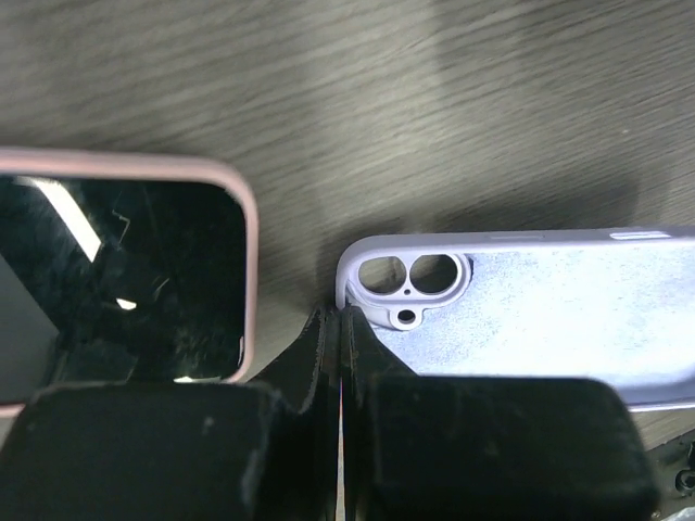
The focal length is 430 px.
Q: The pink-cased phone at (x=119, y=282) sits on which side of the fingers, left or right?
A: left
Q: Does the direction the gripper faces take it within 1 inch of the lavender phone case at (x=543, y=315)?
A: no
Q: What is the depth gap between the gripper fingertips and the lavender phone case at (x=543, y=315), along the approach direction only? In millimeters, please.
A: about 10 millimeters
